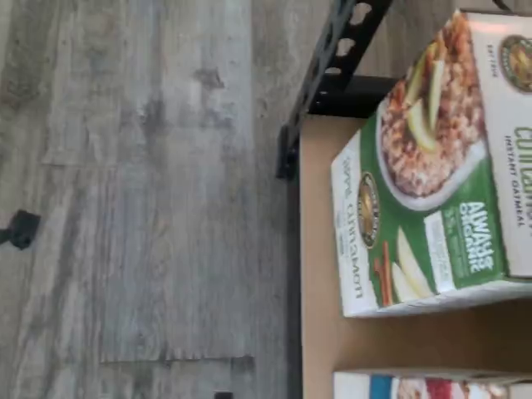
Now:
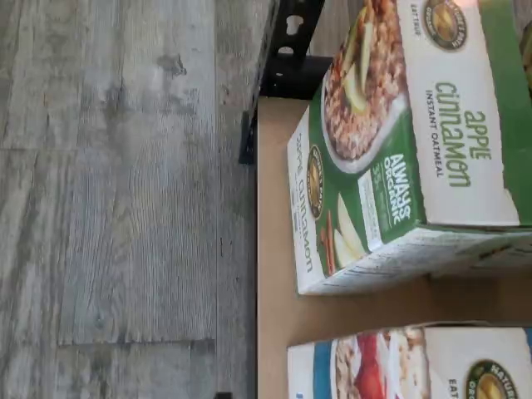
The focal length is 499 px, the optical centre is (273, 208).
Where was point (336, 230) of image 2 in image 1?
[394, 264]
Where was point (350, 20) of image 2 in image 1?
[387, 31]
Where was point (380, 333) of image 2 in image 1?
[455, 383]
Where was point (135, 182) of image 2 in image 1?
[174, 198]
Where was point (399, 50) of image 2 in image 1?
[477, 94]
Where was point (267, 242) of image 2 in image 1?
[311, 264]
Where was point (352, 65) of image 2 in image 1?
[419, 100]
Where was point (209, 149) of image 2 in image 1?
[247, 164]
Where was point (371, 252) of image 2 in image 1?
[439, 293]
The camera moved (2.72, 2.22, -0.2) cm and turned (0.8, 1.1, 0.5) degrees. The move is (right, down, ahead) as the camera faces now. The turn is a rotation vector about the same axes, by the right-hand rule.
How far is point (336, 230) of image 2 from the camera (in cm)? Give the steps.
Same point in image 1: (394, 264)
Lens distortion: small
Corrected for the turn = (394, 264) rotated by (-0.8, -1.1, -0.5) degrees = (385, 270)
Shift in x = 385 − 336 = 49 px
Pixels from centre = 385 − 273 = 112 px
Depth = (focal length × move right − pixels from centre × move ahead) ÷ shift = (499 × 2.72 − 112 × (-0.2)) ÷ 49 = (1357.28 − (-22.4)) ÷ 49 = 1379.68 ÷ 49 = 28.2 cm
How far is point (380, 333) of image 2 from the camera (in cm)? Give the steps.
Same point in image 1: (455, 383)
Lens distortion: small
Corrected for the turn = (455, 383) rotated by (-0.8, -1.1, -0.5) degrees = (447, 388)
Shift in x = 447 − 380 = 67 px
Pixels from centre = 447 − 273 = 174 px
Depth = (focal length × move right − pixels from centre × move ahead) ÷ shift = (499 × 2.72 − 174 × (-0.2)) ÷ 67 = (1357.28 − (-34.8)) ÷ 67 = 1392.08 ÷ 67 = 20.8 cm
